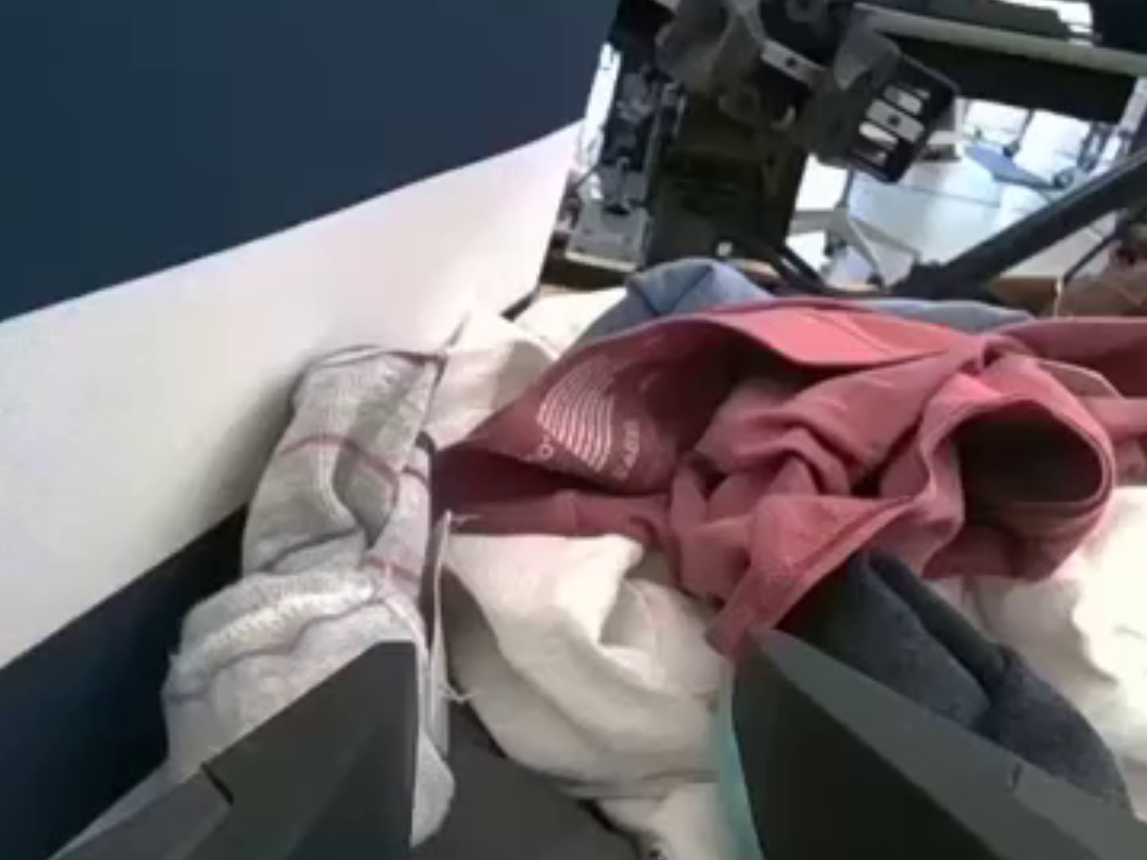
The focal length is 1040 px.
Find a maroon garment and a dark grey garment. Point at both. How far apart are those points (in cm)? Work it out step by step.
Maroon garment: at (768, 436), depth ≈ 23.0 cm
Dark grey garment: at (877, 618), depth ≈ 18.4 cm
Gap across the image ≈ 3.6 cm
Depth gap = 23.0 - 18.4 = 4.6 cm
Distance = sqrt(gap across the image^2 + depth gap^2) = sqrt(3.6^2 + 4.6^2) = 5.8 cm
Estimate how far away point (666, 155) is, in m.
0.703
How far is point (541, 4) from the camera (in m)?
0.280
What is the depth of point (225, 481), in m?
0.223
